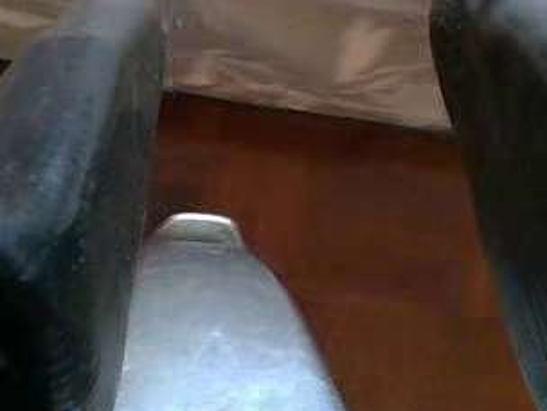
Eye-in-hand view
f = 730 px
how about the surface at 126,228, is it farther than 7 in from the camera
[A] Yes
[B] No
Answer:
B
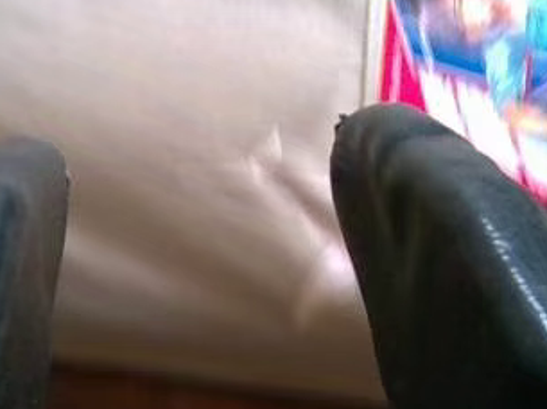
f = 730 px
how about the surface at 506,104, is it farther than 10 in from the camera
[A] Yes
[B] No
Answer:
A
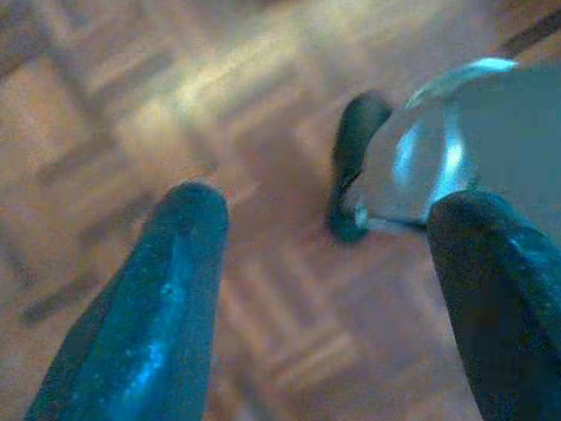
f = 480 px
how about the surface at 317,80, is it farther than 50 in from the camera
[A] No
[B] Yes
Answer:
A
